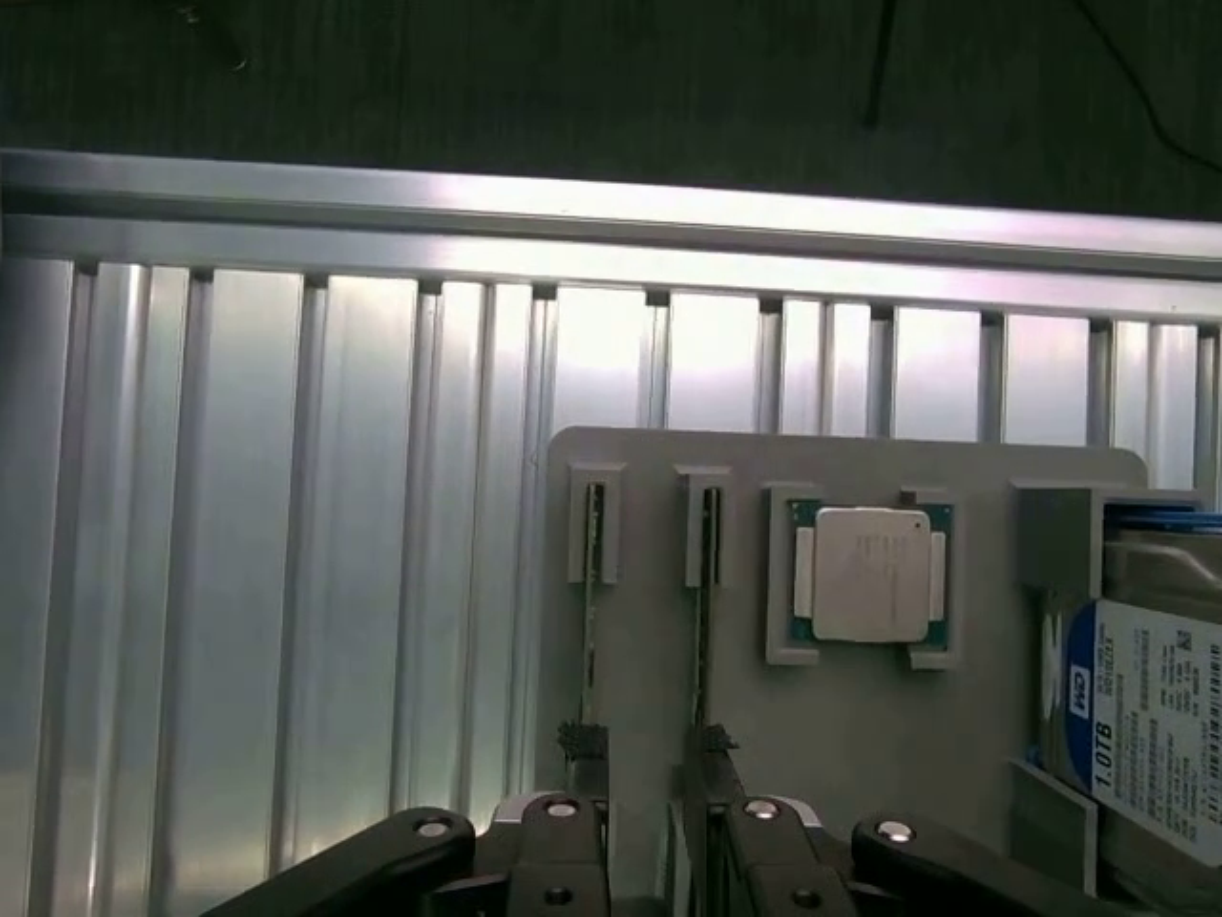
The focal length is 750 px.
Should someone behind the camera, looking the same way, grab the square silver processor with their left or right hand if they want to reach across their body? left
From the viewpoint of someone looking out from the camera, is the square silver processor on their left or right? right
